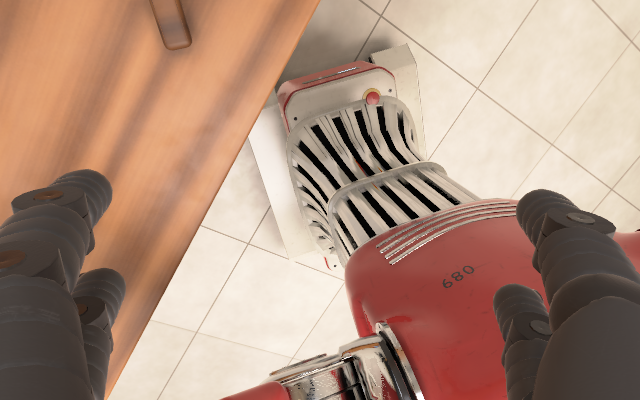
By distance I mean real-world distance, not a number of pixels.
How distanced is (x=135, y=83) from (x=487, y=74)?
1.188m

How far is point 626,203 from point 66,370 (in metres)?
2.030

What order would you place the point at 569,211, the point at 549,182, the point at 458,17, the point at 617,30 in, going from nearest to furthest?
the point at 569,211
the point at 458,17
the point at 617,30
the point at 549,182

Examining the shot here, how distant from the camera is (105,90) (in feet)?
0.963

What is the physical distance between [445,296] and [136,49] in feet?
1.152

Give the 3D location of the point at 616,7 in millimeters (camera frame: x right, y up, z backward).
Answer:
(939, 609, -1233)

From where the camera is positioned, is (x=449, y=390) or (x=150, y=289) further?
(x=150, y=289)

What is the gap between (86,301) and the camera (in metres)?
0.120

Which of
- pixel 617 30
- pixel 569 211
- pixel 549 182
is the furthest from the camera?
pixel 549 182

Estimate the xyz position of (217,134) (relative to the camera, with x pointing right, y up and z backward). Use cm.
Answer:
(-8.6, 5.5, -32.6)

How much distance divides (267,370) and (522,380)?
1.597m

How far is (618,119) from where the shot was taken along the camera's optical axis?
142.0cm

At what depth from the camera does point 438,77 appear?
3.925 ft

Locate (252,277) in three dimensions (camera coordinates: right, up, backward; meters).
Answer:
(-0.234, -0.268, -1.348)

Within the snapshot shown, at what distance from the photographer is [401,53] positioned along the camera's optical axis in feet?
3.400

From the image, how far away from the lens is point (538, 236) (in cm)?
11.2

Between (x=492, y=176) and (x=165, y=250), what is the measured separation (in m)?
1.296

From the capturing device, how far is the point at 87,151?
30.8cm

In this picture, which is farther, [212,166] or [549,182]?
[549,182]

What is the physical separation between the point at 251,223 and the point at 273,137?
351mm

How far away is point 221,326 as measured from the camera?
140.5cm

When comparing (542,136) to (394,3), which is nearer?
(394,3)

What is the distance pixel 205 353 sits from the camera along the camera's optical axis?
1.440 m
